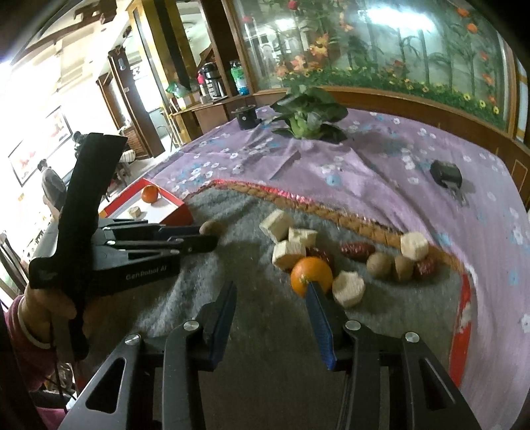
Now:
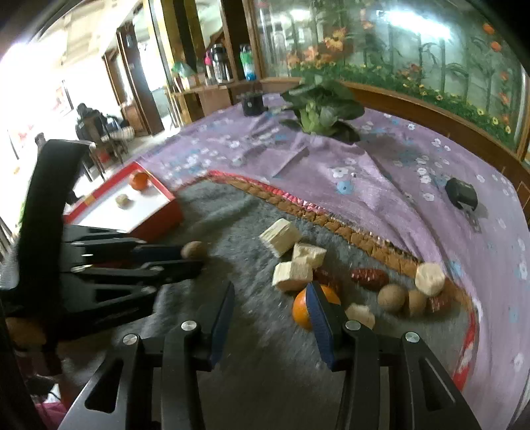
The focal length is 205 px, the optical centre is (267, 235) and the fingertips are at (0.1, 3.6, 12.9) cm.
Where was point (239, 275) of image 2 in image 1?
[244, 261]
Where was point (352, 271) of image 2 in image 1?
[341, 247]
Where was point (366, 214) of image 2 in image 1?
[352, 200]
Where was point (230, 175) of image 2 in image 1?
[231, 181]
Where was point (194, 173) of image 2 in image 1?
[199, 183]
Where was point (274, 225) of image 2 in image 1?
[271, 215]
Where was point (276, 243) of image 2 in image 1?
[273, 229]
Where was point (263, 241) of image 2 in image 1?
[263, 230]
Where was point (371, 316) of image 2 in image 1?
[360, 280]
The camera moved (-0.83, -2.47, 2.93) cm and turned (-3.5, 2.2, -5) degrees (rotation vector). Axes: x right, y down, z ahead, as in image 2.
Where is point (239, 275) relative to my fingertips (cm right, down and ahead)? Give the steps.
In image 1: (244, 261)
Lens distortion: small
With the camera's turn undone = (244, 261) rotated by (3.5, -2.2, 5) degrees = (235, 246)
Parallax in y = 246 - 275 = -29 px
Pixels from centre = 246 - 235 = 11 px
Depth = (focal length * move down - pixels from centre * move ahead) / parallax = (205 * (-2.47) - 11 * 2.93) / (-29) = (-506.35 - 32.23) / (-29) = -538.58 / (-29) = 18.6 cm
Right of the camera ≈ -2.5 cm
Down from the camera ≈ 3.8 cm
Offset = (right, down, depth) - fingertips = (-2.5, 3.8, 18.6) - (0.1, 3.6, 12.9) = (-2.6, 0.2, 5.7) cm
Between the fingers? no
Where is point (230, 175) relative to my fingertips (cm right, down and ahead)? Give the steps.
In image 1: (231, 181)
Lens distortion: small
With the camera's turn undone = (231, 181) rotated by (3.5, -2.2, 5) degrees = (228, 164)
Parallax in y = 164 - 175 = -11 px
Pixels from centre = 164 - 235 = -71 px
Depth = (focal length * move down - pixels from centre * move ahead) / parallax = (205 * (-2.47) - (-71) * 2.93) / (-11) = (-506.35 - (-208.03)) / (-11) = -298.32 / (-11) = 27.1 cm
Right of the camera ≈ -5.1 cm
Down from the camera ≈ -8.3 cm
Offset = (right, down, depth) - fingertips = (-5.1, -8.3, 27.1) - (0.1, 3.6, 12.9) = (-5.2, -11.9, 14.2) cm
Between the fingers? no
